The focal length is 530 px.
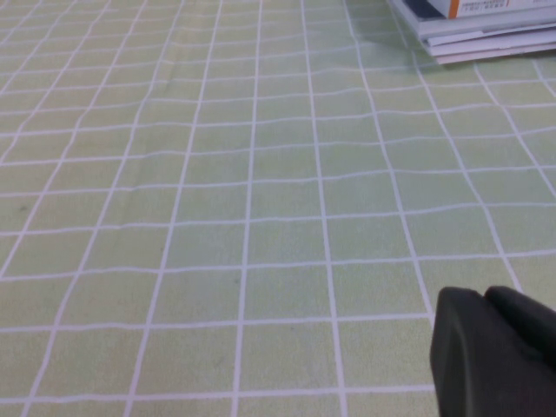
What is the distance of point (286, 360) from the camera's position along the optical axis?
0.824ft

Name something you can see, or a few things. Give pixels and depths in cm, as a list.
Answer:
- checked cloth [261,174]: 36.6 cm

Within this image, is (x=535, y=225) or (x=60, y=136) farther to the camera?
(x=60, y=136)

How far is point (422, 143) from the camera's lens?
36.4 centimetres

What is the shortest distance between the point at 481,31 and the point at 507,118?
0.10 metres

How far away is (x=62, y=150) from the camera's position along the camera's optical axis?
0.42 meters

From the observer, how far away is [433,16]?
17.31 inches

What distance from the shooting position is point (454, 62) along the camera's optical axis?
1.443 feet

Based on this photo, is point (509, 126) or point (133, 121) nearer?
point (509, 126)

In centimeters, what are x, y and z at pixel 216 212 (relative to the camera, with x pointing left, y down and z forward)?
(4.1, -0.1, 34.2)

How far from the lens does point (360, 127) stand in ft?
1.28

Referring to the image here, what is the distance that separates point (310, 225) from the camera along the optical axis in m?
0.32

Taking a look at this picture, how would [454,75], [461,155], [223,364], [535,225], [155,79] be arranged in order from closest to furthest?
1. [223,364]
2. [535,225]
3. [461,155]
4. [454,75]
5. [155,79]

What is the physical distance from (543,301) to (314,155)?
0.579 ft

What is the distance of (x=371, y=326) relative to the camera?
258 mm

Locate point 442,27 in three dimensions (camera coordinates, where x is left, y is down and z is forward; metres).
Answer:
(-0.131, -0.150, 0.429)

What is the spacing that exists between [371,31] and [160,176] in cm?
26.0

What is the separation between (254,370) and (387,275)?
0.09m
